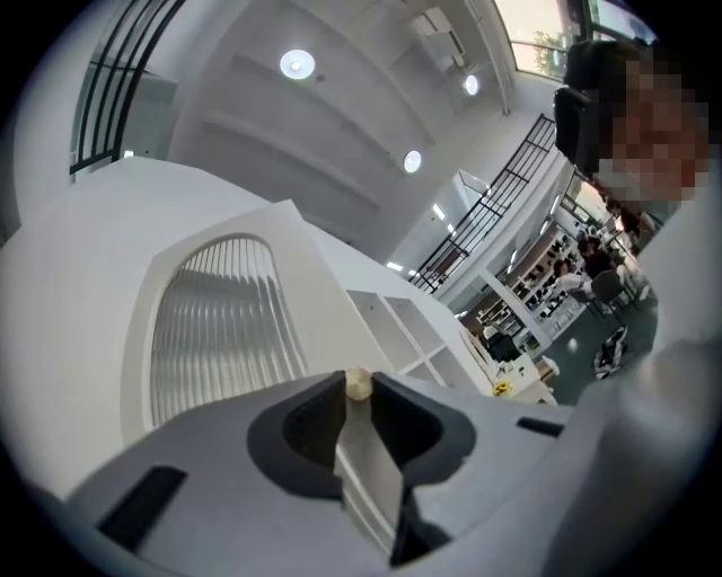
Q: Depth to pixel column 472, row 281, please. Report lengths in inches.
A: About 154.4 inches.
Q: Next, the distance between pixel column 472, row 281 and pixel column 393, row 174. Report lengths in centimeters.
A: I'd say 390.8 centimeters.
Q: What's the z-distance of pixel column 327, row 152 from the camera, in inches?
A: Close to 142.5 inches.
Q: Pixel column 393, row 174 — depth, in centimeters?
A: The depth is 462.8 centimeters.
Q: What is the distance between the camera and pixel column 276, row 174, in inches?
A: About 135.2 inches from the camera.
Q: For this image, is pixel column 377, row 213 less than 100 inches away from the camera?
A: no
